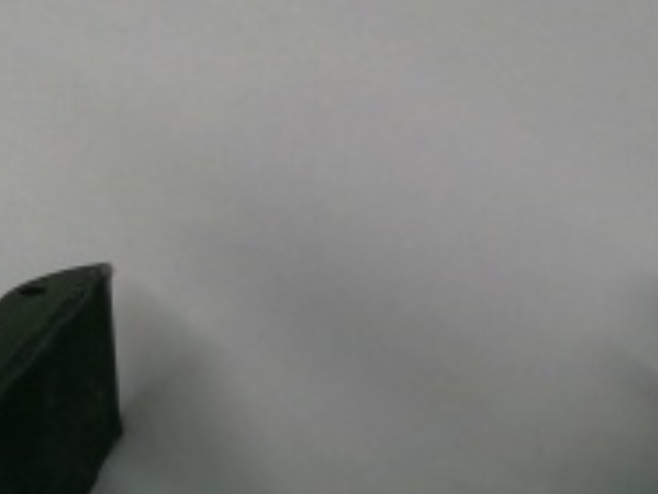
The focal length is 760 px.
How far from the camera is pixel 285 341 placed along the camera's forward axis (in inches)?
4.29

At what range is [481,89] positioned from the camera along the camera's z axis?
0.132m

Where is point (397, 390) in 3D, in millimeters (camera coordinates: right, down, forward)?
(9, 20, 105)

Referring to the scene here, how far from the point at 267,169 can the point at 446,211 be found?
0.029 meters

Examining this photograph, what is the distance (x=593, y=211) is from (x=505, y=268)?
18 millimetres

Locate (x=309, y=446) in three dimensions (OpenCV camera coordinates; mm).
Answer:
(-3, 27, 102)

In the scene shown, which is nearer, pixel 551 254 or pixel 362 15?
pixel 551 254

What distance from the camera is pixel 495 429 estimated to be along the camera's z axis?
0.338ft

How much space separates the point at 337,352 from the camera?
0.355 feet

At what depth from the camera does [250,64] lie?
0.441 feet

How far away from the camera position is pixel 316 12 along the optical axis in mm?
140

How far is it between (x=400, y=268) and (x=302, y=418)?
2.7 centimetres

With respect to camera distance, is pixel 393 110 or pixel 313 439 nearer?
pixel 313 439

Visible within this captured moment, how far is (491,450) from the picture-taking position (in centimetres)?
10.2

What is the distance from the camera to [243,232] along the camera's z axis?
118 mm

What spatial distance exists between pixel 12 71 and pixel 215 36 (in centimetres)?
3.6

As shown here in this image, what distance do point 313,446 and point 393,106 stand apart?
0.059m

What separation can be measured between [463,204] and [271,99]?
0.123ft

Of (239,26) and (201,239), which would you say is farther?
(239,26)

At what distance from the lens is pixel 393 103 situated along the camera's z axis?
5.13 inches

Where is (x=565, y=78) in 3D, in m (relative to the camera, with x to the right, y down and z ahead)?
(0.041, -0.029, 0.133)
